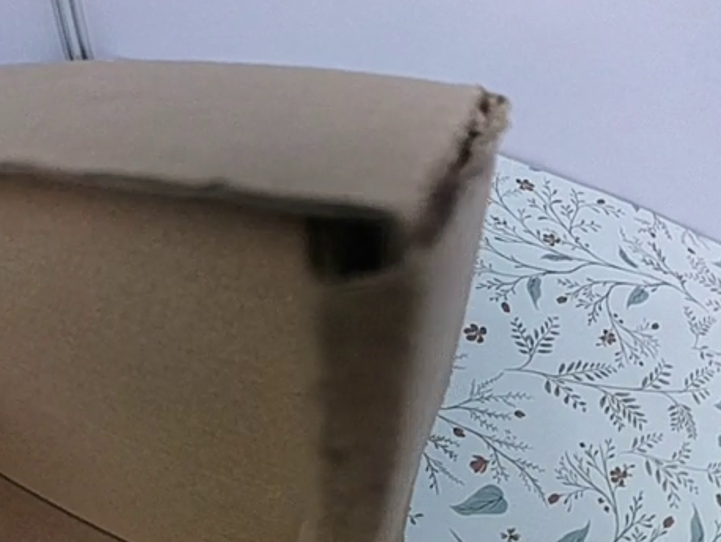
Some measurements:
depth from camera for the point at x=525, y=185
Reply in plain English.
Its depth is about 50.2 centimeters.

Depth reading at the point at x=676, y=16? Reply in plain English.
Looks like 36.4 centimeters.

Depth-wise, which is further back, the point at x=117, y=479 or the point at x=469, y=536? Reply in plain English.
the point at x=469, y=536

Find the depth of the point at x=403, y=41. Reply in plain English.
It's roughly 49.9 centimeters from the lens.

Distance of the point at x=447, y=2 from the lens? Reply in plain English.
Roughly 45.2 centimeters.

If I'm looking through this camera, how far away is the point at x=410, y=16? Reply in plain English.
The camera is 47.7 centimeters from the point at x=410, y=16.

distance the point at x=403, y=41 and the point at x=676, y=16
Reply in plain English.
Just about 25.9 centimeters.

